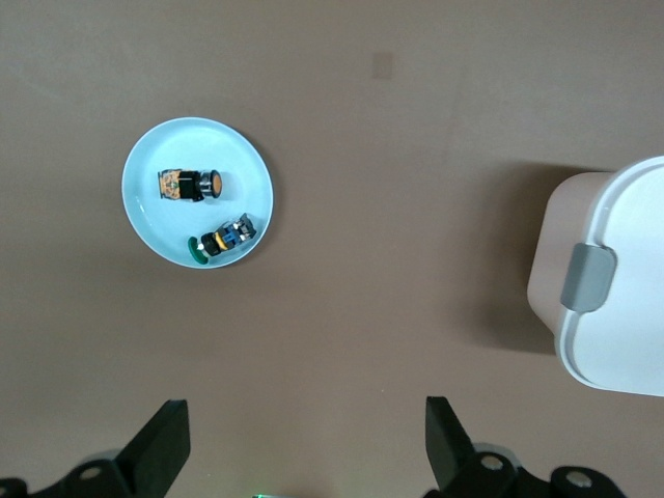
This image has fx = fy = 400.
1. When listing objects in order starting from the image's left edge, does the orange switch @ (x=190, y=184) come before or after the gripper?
Before.
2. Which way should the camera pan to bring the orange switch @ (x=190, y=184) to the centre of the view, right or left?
Left.
